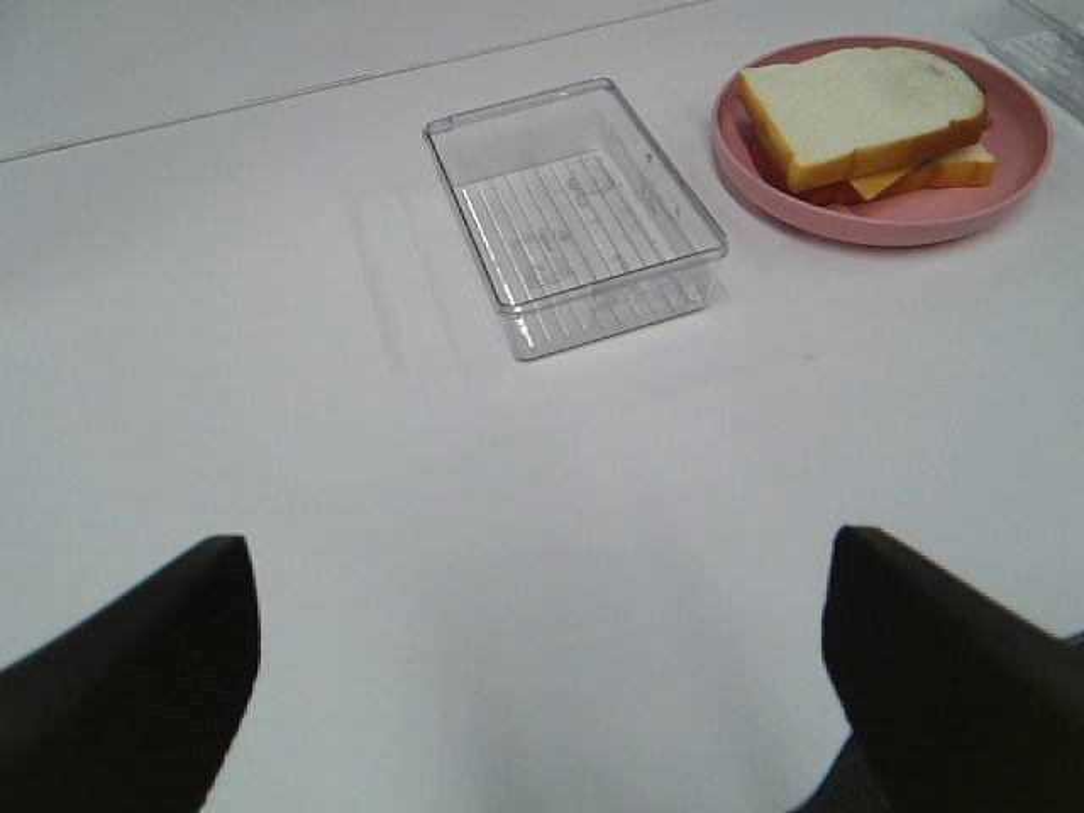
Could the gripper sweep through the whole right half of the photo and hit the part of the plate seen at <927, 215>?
yes
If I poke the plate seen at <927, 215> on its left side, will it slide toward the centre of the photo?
no
